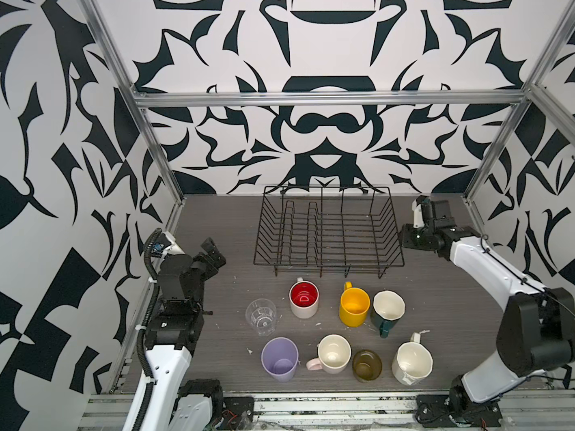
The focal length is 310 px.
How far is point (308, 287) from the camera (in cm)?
89.5
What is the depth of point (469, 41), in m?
0.84
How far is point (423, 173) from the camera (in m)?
1.20
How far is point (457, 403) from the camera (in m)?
0.67
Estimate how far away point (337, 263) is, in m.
1.01
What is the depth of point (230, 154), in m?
1.14
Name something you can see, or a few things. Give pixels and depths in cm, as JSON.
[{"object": "dark green mug white inside", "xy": [387, 305], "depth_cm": 85.9}, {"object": "lavender plastic cup", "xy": [280, 355], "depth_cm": 72.9}, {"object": "clear glass tumbler", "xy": [261, 315], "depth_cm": 91.0}, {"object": "black wire dish rack", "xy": [321, 227], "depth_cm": 110.3}, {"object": "aluminium frame crossbar", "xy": [138, 99], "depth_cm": 94.8}, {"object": "olive green glass", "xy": [367, 365], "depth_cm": 82.3}]
